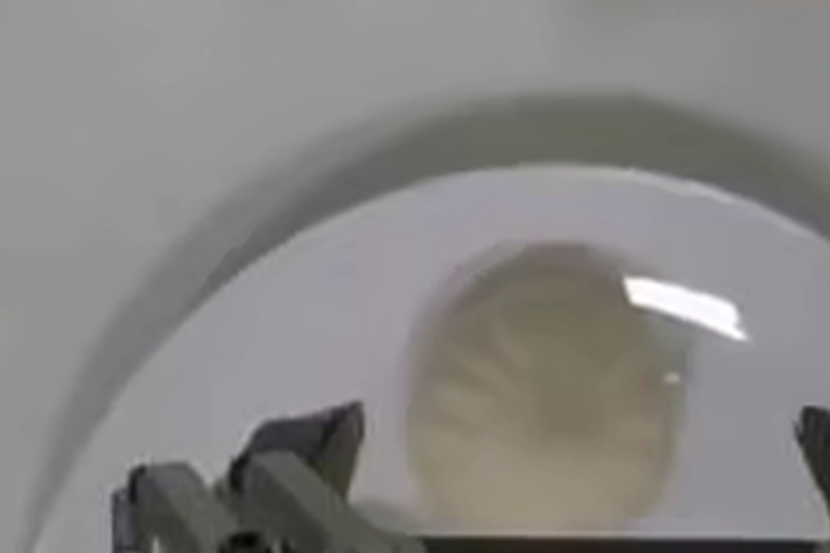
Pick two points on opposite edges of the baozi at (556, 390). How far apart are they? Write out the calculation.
Real span ≈ 8.0 cm
Edges: (415, 390), (677, 390)
Span in pixels = 677 - 415 = 262 px
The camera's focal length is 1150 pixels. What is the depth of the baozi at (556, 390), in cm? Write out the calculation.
Depth = focal length · real span / span in pixels = 1150 · 8.0 / 262 = 35.1 cm
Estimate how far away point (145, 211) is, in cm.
34.8
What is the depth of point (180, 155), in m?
0.350
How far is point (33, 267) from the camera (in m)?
0.344
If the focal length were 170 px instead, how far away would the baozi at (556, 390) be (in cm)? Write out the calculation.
Depth = focal length · real span / span in pixels = 170 · 8.0 / 262 = 5.2 cm
